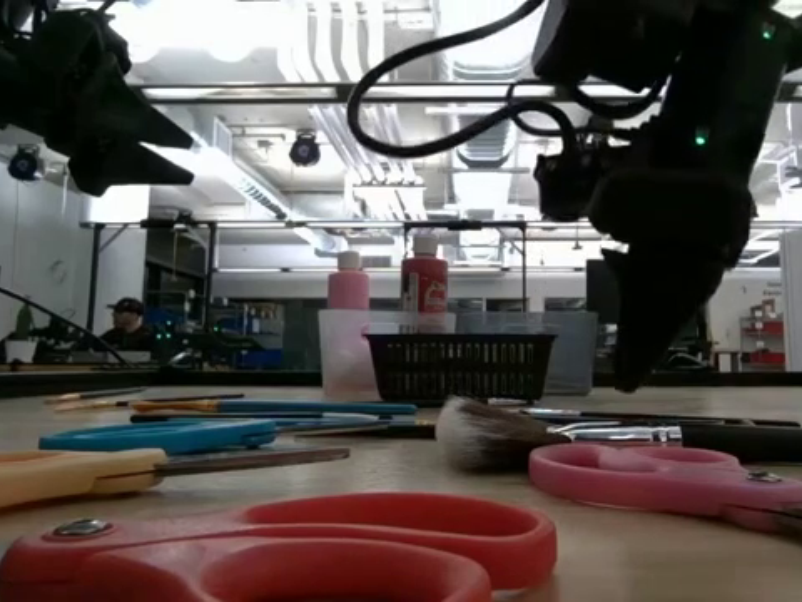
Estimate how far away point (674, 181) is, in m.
0.220
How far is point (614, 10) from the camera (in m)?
0.257
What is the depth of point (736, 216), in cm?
20.9
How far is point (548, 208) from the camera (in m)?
0.308
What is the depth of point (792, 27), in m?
0.276
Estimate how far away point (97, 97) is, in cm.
41.2
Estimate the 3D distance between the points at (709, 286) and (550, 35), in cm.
14.5
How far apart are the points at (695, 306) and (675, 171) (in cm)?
7.1
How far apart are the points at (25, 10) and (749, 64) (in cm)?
54.4
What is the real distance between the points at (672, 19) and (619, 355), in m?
0.167
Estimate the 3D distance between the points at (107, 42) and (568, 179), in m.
0.414
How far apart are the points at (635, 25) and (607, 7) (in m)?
0.017
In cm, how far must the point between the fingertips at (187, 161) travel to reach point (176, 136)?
3.8
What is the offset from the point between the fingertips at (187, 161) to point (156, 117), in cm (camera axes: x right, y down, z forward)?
-0.3, -2.3, -4.3
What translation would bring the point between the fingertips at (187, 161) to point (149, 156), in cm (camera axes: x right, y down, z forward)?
-4.6, -1.0, 2.1
